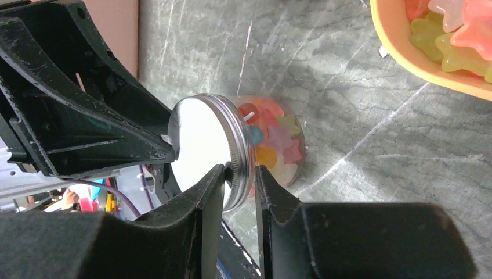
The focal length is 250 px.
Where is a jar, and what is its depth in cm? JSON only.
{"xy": [239, 133], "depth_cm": 14.9}
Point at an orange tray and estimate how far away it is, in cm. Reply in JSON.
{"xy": [391, 22], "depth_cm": 9.6}
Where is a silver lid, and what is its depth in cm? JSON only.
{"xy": [209, 133], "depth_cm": 15.8}
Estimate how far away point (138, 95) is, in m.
0.20
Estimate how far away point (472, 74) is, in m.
0.09
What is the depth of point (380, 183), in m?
0.14
